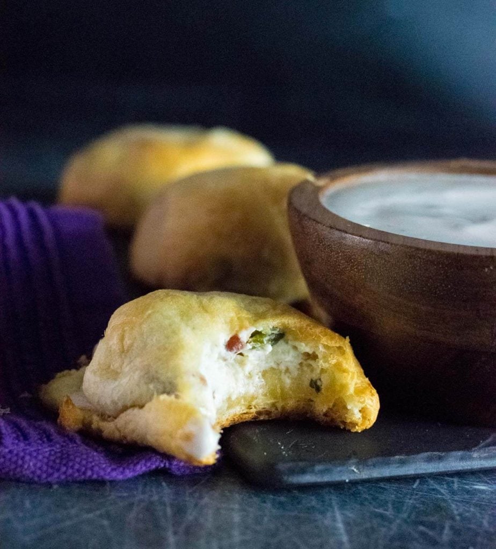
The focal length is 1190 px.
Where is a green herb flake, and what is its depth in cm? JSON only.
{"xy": [265, 338], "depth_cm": 33.0}
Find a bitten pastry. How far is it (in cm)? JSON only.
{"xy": [210, 372], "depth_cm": 31.6}
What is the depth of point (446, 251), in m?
0.310
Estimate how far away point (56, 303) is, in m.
0.399
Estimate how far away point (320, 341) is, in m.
0.329
